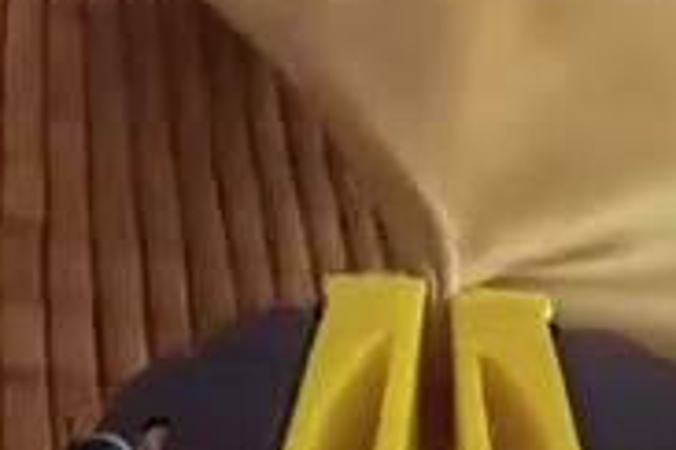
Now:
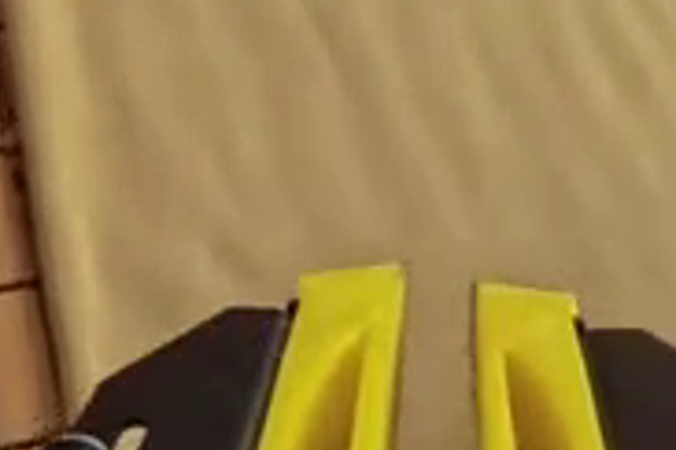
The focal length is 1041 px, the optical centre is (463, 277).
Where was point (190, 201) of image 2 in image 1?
out of view
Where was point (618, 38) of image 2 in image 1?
out of view
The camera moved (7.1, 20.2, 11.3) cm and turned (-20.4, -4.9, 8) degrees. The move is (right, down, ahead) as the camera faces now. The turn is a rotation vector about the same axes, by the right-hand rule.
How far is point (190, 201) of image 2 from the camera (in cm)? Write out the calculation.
In image 1: out of view, so can't triangulate
Estimated depth ≈ 28.2 cm
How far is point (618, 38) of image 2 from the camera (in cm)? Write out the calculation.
In image 1: out of view, so can't triangulate
Estimated depth ≈ 36.4 cm
